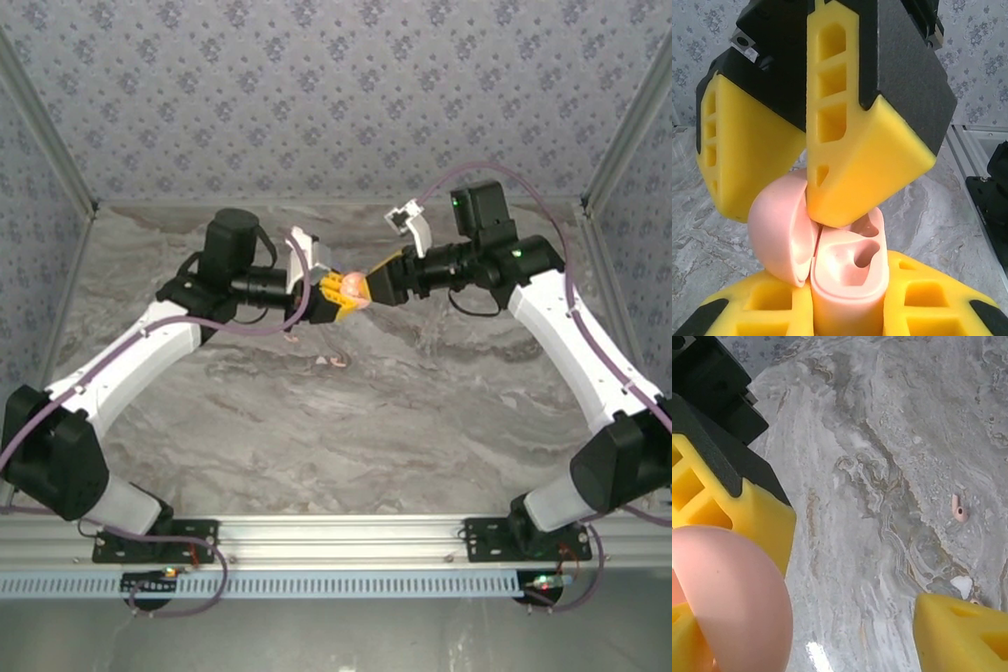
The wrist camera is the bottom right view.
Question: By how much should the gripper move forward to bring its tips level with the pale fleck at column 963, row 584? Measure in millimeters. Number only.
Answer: 204

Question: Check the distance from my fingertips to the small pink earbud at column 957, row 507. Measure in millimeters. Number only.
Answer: 325

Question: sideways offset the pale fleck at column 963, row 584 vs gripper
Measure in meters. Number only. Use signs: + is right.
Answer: 0.15

